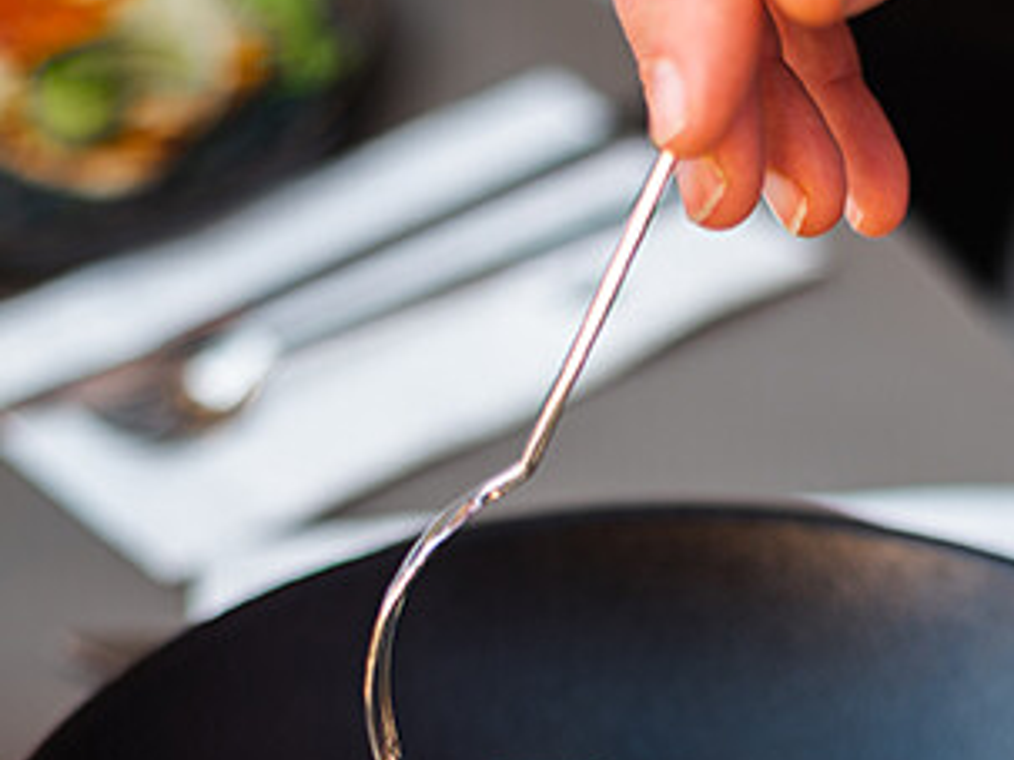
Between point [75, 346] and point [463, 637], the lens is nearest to point [463, 637].
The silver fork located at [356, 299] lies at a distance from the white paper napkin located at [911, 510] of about 0.15 metres.
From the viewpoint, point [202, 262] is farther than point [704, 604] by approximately 0.19 metres.
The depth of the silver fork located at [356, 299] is 0.83 metres.
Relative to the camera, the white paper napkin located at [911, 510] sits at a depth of 0.77 metres.
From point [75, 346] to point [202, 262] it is 0.05 metres.
